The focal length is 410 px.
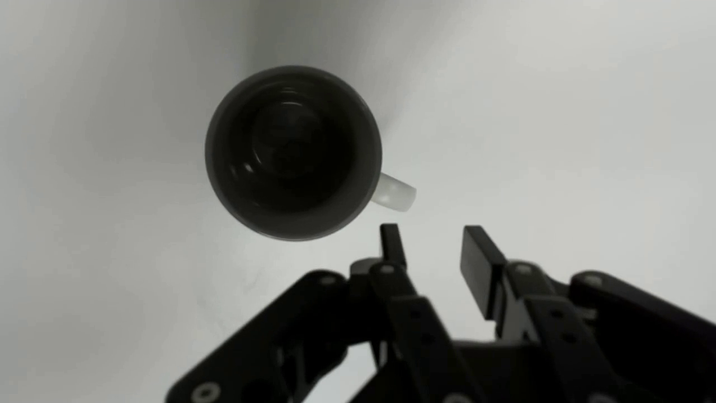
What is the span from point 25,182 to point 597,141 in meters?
0.46

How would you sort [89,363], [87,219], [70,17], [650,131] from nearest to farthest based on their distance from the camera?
[70,17] → [87,219] → [89,363] → [650,131]

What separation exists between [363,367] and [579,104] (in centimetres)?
30.5

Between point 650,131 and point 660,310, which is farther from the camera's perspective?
point 650,131

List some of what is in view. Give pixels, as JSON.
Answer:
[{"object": "looped handle", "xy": [395, 192]}]

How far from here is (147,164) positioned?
1.001ft

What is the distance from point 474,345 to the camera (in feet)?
0.32

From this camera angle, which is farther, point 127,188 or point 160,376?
point 160,376

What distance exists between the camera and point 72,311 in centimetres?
32.0

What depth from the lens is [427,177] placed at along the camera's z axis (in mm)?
349

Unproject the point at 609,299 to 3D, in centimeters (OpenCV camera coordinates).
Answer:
(6.7, 2.6, 11.1)

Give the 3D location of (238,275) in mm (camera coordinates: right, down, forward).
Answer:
(-100, 60, 338)

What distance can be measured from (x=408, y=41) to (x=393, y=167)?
0.10 metres

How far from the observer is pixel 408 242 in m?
0.36

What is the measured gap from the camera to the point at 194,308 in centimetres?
33.7

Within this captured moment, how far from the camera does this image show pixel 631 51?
35.6cm

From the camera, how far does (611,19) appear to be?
1.134ft

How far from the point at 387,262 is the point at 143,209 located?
0.826 feet
